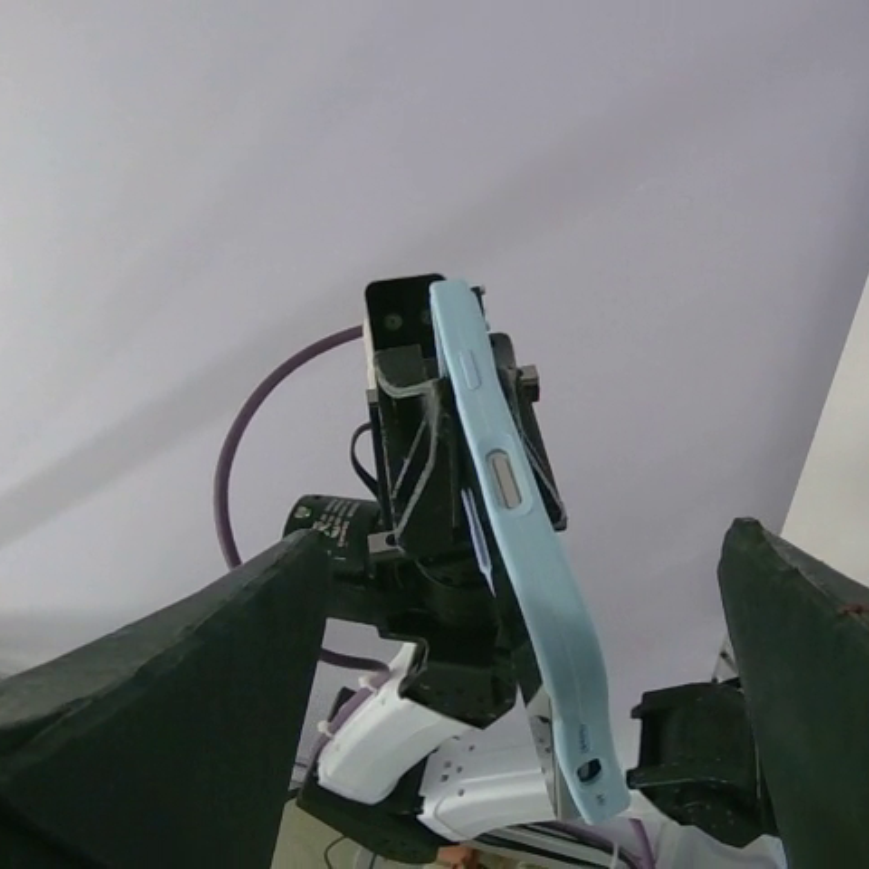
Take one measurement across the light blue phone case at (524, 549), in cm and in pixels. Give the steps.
Real span ≈ 1.2 cm
Endpoints: (502, 556), (559, 540)
Apparent span = √((559 − 502)² + (556 − 540)²) = 59 px
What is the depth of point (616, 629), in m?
0.84
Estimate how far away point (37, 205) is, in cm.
77.0
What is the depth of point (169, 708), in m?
0.08
